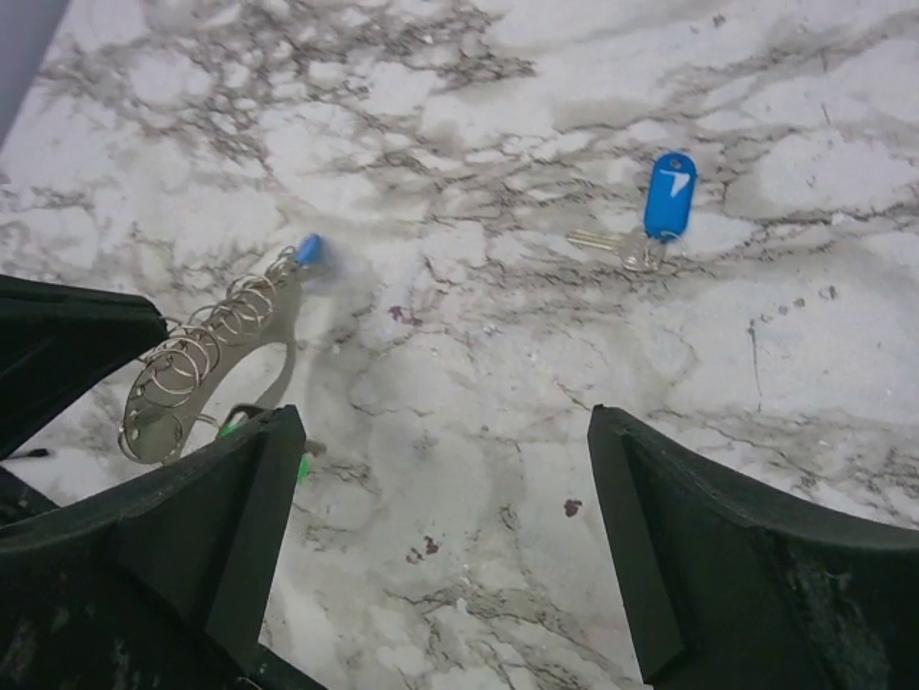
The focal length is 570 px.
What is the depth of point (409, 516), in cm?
30.8
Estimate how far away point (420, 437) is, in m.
0.317
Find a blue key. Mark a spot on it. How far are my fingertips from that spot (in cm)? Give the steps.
Where the fingertips would meet: at (441, 423), depth ~ 14.9 cm
Blue key: at (671, 190), depth ~ 29.0 cm
Forward = object depth - fingertip depth = 29.0 - 14.9 = 14.1 cm
Right of the fingertips ~ 11.3 cm
Down from the fingertips ~ -10.2 cm
Total distance = sqrt(forward**2 + right**2 + down**2) = sqrt(14.1**2 + 11.3**2 + (-10.2)**2) = 20.7 cm
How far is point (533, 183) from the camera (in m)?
0.328
